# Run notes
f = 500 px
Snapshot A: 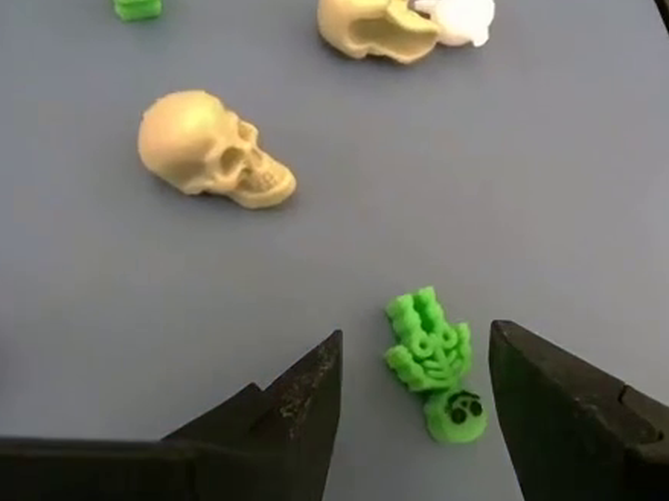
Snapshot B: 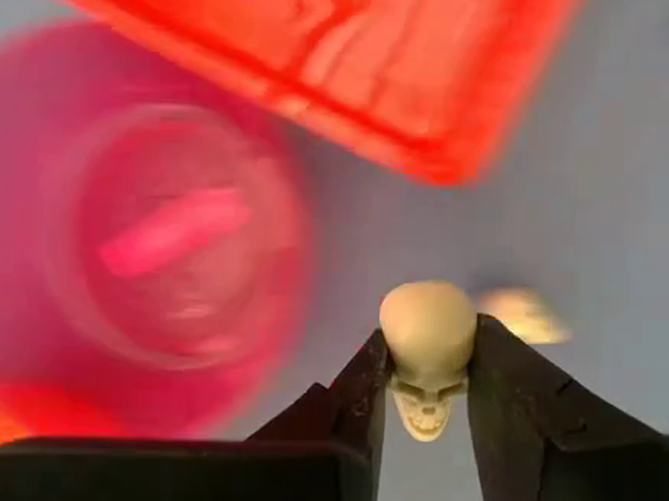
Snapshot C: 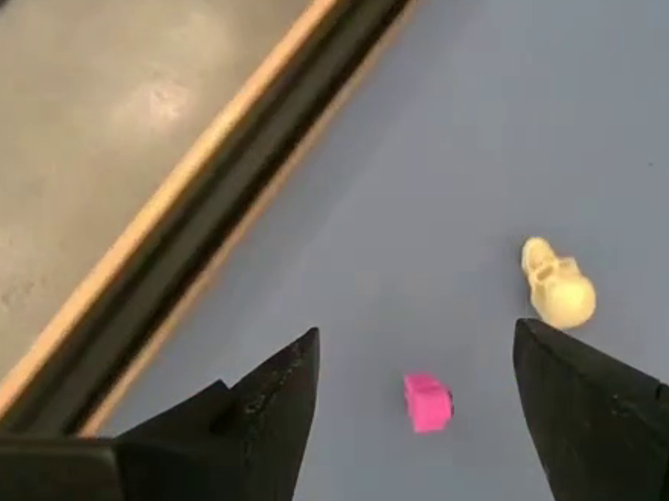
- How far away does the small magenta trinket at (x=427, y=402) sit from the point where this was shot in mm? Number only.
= 145
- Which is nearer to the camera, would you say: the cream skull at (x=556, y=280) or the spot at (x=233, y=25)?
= cream skull at (x=556, y=280)
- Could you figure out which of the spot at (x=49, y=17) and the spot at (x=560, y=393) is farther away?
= spot at (x=49, y=17)
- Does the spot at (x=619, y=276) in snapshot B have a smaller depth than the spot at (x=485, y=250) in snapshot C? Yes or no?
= Yes
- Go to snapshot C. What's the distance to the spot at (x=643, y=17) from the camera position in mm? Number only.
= 206
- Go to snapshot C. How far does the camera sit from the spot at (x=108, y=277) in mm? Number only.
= 179
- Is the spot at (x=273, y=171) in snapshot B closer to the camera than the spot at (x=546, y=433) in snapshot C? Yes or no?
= No
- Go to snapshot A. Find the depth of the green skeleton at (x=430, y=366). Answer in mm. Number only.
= 112
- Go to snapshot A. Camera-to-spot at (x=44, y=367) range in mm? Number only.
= 101
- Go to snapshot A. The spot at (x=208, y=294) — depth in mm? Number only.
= 114
